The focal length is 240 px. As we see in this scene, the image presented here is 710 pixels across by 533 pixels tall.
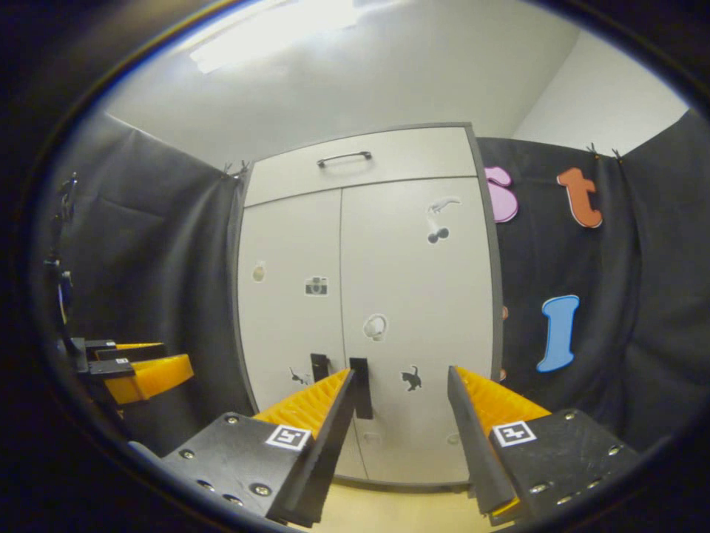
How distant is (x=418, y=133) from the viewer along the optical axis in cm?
40.8

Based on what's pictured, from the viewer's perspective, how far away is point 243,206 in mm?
504

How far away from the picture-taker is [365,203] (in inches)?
16.04

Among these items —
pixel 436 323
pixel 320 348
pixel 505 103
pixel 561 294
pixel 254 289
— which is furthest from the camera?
pixel 505 103

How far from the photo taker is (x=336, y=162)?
449mm

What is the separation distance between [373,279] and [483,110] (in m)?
2.38

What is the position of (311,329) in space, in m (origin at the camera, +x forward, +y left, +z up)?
(0.405, 0.080, -0.126)

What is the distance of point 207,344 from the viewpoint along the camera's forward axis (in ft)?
2.23

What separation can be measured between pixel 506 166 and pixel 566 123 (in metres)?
1.27

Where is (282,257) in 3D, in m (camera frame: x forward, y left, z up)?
(0.443, 0.140, 0.020)

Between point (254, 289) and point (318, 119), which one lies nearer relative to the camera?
point (254, 289)

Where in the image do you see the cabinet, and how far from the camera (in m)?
(413, 296), 0.358 m

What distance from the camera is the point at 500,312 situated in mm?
310

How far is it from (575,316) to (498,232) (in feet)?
1.39

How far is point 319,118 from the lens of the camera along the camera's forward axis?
1.89 metres

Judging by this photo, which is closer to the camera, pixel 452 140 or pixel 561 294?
pixel 452 140

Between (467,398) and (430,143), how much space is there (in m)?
0.47

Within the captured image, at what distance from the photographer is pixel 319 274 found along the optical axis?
412mm
